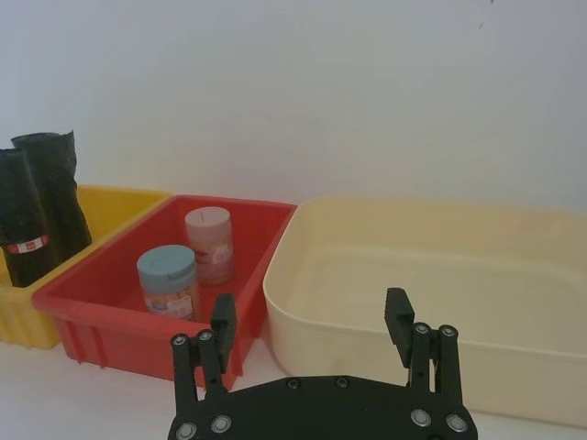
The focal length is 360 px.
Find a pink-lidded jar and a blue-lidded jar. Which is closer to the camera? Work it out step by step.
Pink-lidded jar: at (208, 228), depth ≈ 37.8 cm
Blue-lidded jar: at (166, 268), depth ≈ 30.2 cm
Depths: 30.2 < 37.8
Closer to the camera: blue-lidded jar
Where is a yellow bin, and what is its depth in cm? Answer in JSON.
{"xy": [111, 208], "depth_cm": 51.6}
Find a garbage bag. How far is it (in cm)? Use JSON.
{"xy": [27, 245], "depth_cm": 34.4}
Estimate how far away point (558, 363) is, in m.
0.228
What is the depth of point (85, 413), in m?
0.276
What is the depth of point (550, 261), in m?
0.445
